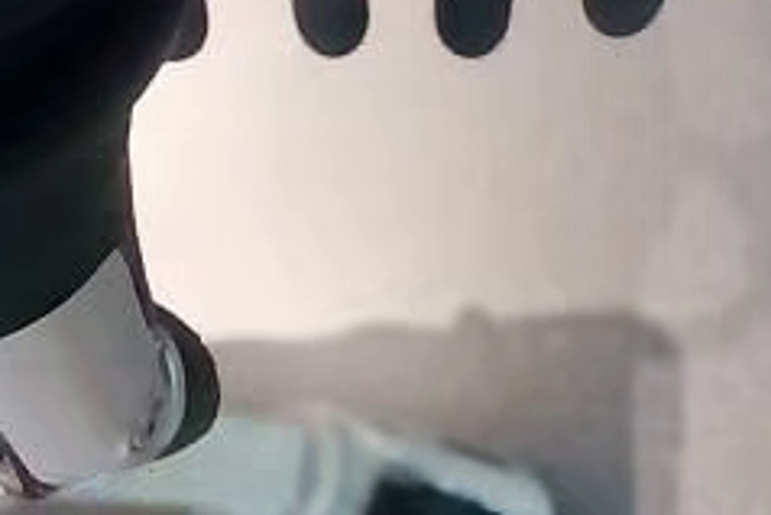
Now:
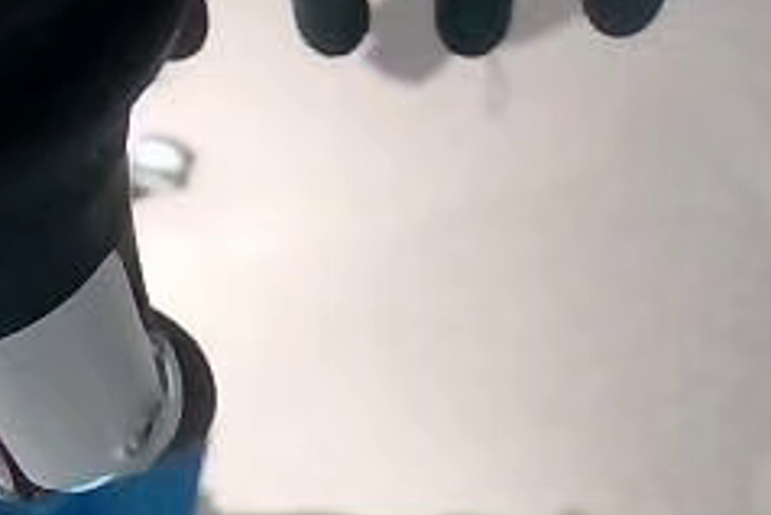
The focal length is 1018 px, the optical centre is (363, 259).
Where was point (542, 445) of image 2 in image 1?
[441, 245]
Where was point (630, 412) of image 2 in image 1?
[522, 206]
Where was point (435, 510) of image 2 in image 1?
[342, 316]
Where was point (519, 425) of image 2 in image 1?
[419, 229]
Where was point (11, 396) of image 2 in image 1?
on the gripper
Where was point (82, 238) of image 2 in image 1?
on the gripper
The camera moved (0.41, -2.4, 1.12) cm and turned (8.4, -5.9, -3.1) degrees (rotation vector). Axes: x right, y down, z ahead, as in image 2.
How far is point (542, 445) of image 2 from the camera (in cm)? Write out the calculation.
Same point in image 1: (441, 245)
Lens distortion: small
Corrected for the turn = (441, 245) rotated by (-8.4, 5.9, 3.1) degrees = (546, 403)
Shift in y = 403 - 445 = -42 px
Pixels from centre = 403 - 259 = 144 px
Depth = (focal length · move down - pixels from centre · move ahead) / shift = (1018 · (-2.4) - 144 · 1.12) / (-42) = (-2443.2 - 161.28) / (-42) = -2604.48 / (-42) = 62.0 cm
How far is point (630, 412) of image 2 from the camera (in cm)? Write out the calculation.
Same point in image 1: (522, 206)
Lens distortion: small
Corrected for the turn = (522, 206) rotated by (-8.4, 5.9, 3.1) degrees = (631, 368)
Shift in y = 368 - 412 = -44 px
Pixels from centre = 368 - 259 = 109 px
Depth = (focal length · move down - pixels from centre · move ahead) / shift = (1018 · (-2.4) - 109 · 1.12) / (-44) = (-2443.2 - 122.08) / (-44) = -2565.28 / (-44) = 58.3 cm
